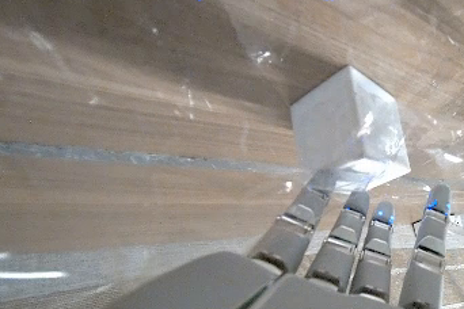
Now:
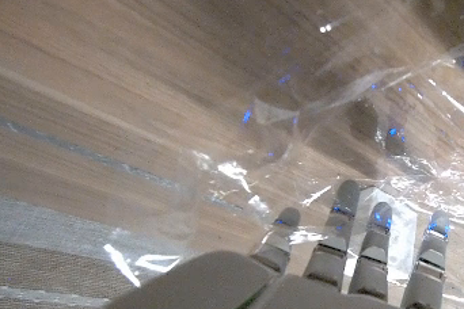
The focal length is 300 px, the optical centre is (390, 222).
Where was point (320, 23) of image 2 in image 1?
out of view
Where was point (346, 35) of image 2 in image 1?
out of view
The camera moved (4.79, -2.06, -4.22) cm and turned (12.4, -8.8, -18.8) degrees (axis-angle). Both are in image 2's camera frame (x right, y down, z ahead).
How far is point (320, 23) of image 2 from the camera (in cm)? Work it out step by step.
Match in image 1: out of view, so can't triangulate
Depth by eye: about 11.6 cm
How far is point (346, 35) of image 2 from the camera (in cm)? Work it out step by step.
Match in image 1: out of view, so can't triangulate
Depth by eye: about 11.9 cm
